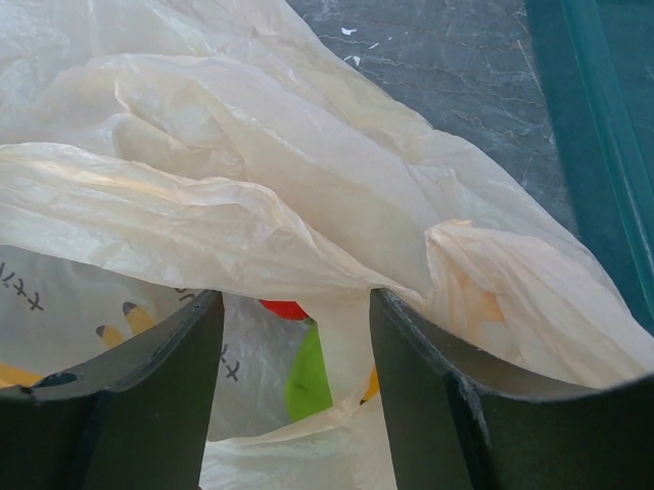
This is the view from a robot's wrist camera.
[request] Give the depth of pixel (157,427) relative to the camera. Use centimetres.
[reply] 8.0 centimetres.
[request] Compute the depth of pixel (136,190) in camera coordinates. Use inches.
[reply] 5.2 inches.
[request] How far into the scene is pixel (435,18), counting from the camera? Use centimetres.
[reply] 32.4 centimetres.
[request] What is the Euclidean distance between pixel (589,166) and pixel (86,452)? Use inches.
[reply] 12.8 inches.
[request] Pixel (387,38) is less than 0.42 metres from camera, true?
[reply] Yes.
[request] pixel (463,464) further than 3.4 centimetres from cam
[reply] Yes.
